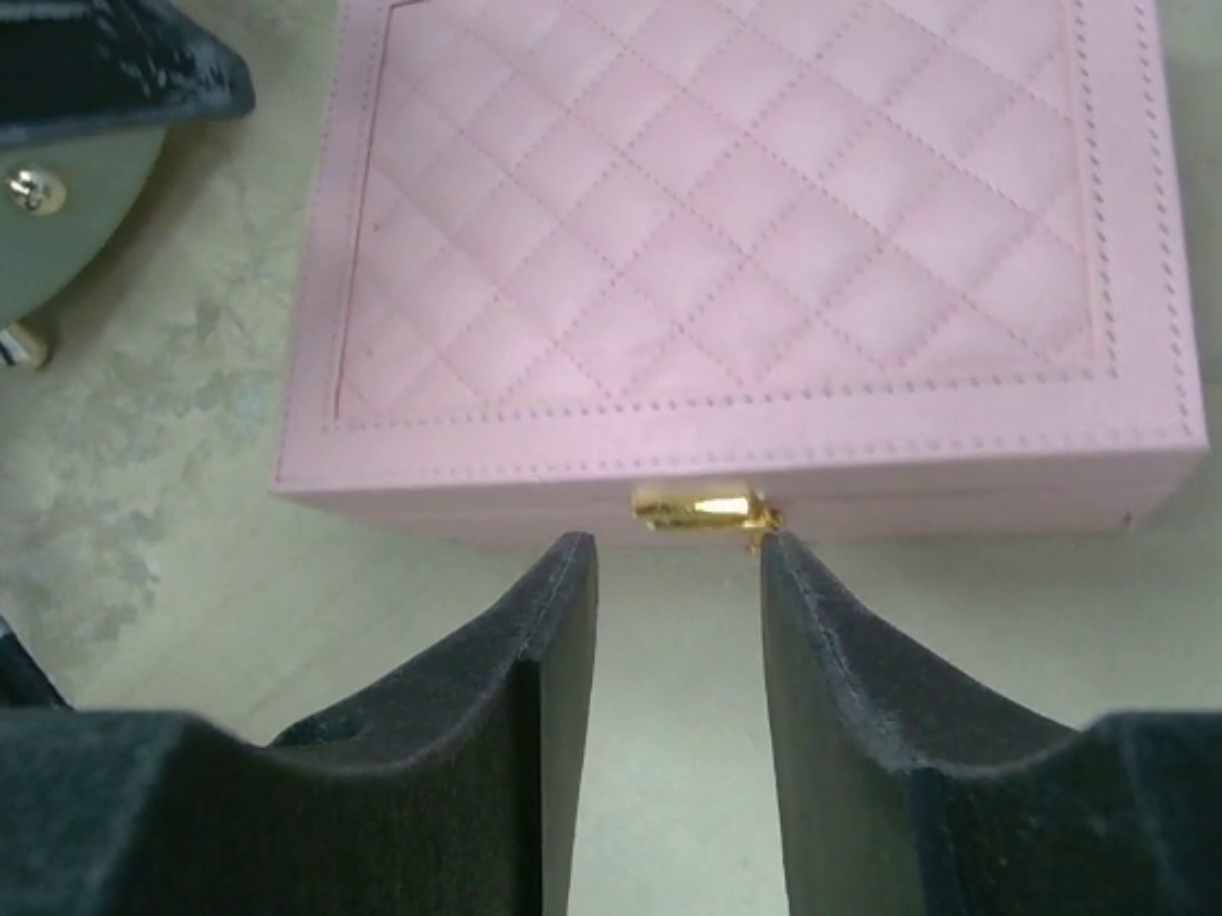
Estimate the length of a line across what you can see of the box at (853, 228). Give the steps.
Actual size: about 22.8 cm
Endpoints: (309, 228), (1181, 228)
Size in the image = 1181 - 309 = 872 px
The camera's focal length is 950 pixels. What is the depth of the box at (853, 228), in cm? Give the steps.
Depth = focal length * actual size / size in the image = 950 * 22.8 / 872 = 24.8 cm
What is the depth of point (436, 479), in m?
0.245
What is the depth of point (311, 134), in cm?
42.7
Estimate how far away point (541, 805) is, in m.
0.089
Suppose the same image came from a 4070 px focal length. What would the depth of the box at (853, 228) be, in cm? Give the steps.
Depth = focal length * actual size / size in the image = 4070 * 22.8 / 872 = 106.4 cm
